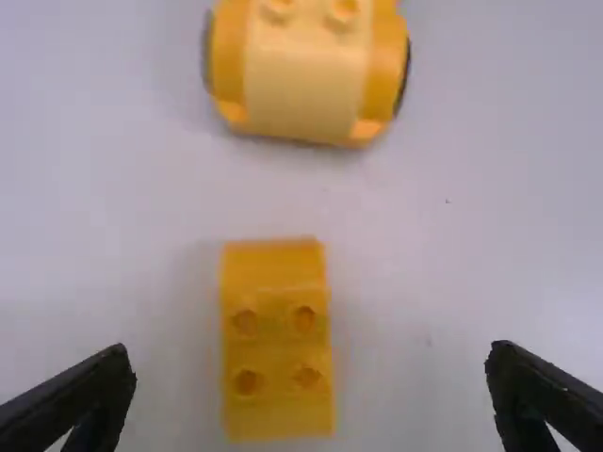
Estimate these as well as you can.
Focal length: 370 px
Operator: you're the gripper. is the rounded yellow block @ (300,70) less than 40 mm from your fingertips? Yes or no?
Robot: No
